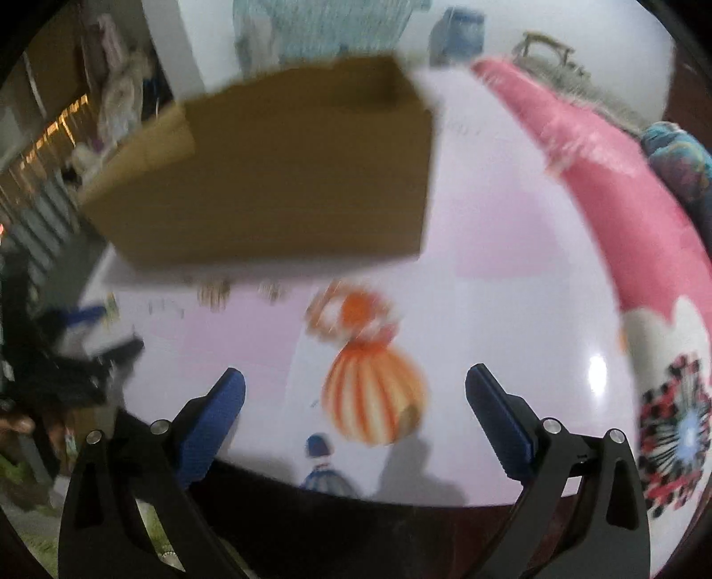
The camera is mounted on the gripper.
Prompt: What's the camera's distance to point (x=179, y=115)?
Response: I'd estimate 252 millimetres.

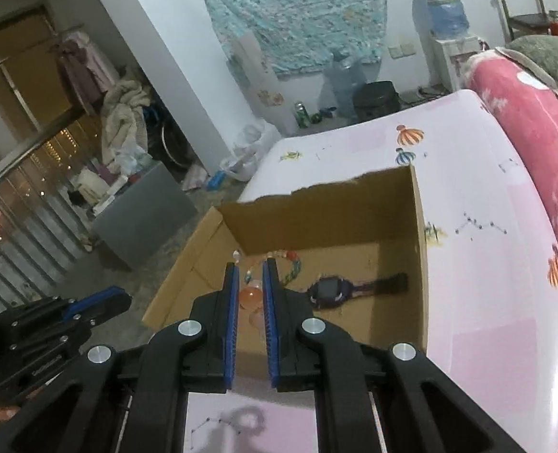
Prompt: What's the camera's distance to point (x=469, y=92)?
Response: I'd estimate 513 millimetres.

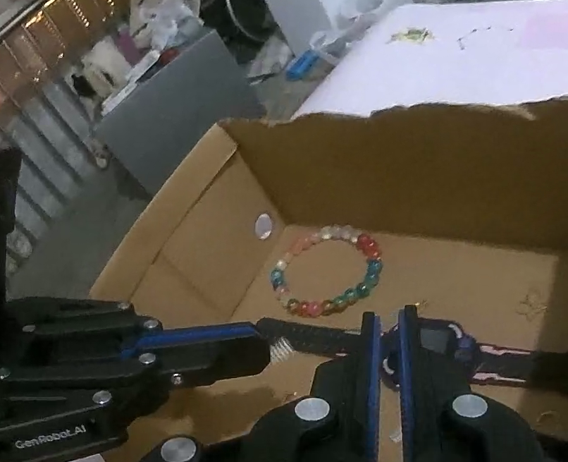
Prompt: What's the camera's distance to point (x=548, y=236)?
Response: I'd estimate 219 millimetres.

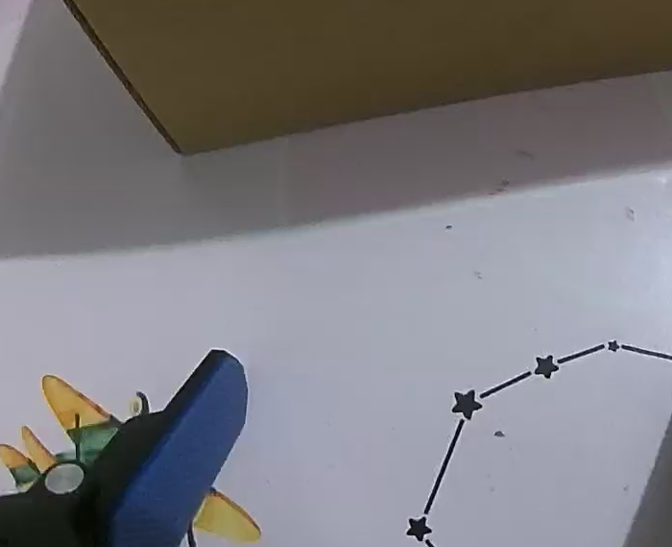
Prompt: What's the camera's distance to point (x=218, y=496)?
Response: I'd estimate 117 millimetres.

